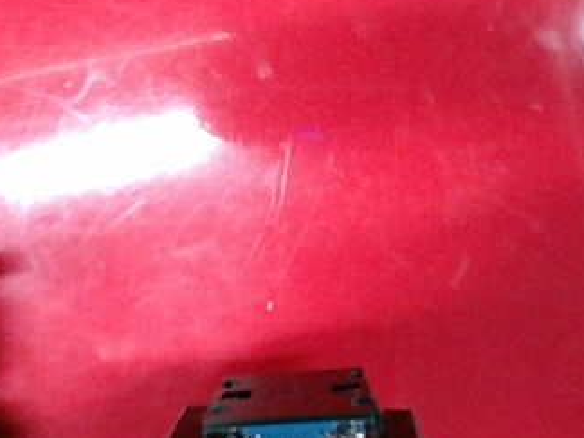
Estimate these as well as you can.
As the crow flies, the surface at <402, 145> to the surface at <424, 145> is 0.2 in.
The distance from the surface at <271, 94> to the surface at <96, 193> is 1.9 in.
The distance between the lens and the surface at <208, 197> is 6.8 in.
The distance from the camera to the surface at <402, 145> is 6.6 in.
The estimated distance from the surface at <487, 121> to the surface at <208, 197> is 2.8 in.
